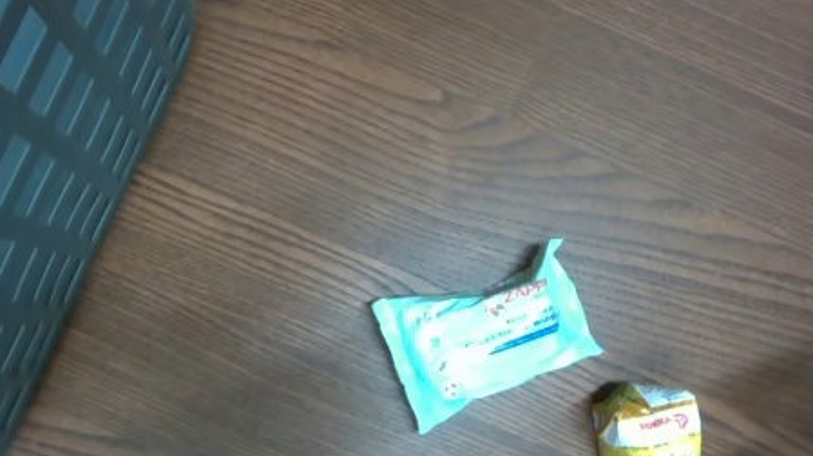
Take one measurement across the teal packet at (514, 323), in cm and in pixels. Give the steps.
Physical size ≈ 12.3 cm
Edges: (397, 368), (578, 299)
Size in the image = √((578 − 397)² + (368 − 299)²) = 194 px
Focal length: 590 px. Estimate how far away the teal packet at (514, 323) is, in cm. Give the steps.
Depth = focal length × physical size ÷ size in the image = 590 × 12.3 ÷ 194 = 37.4 cm
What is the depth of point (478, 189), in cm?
38.6
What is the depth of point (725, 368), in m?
0.40
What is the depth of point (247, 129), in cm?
37.3
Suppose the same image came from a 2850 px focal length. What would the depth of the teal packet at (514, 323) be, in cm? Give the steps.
Depth = focal length × physical size ÷ size in the image = 2850 × 12.3 ÷ 194 = 180.7 cm
